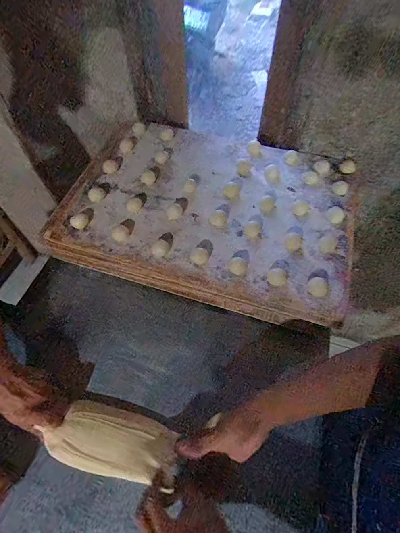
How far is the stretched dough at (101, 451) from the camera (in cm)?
45.0
